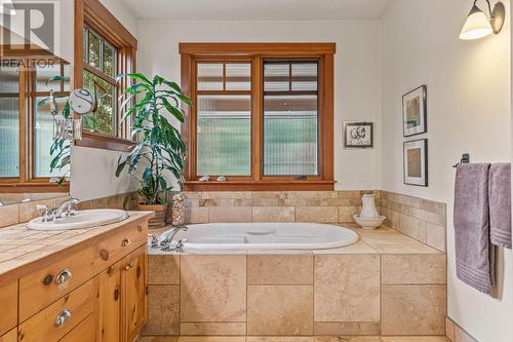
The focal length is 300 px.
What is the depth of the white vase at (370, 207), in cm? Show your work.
Opposite edges: (369, 193), (369, 218)
Physical span ≈ 23.8 cm
Span in the image = 218 - 193 = 25 px
Distance = focal length * physical span / span in the image = 300 * 23.8 / 25 = 285.6 cm
